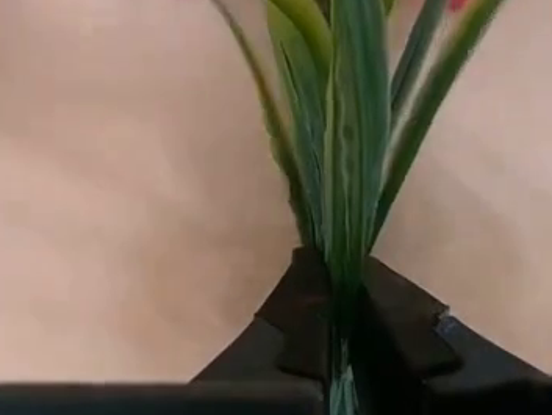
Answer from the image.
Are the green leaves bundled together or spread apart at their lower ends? Bundled together
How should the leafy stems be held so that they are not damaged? Gently, near the base
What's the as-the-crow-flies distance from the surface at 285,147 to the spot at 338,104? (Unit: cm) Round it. 2 cm.
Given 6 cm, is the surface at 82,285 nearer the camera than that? No.
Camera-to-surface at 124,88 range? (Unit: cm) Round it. 12 cm.
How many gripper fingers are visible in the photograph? Two gripper fingers are visible.
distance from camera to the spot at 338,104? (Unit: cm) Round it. 10 cm.
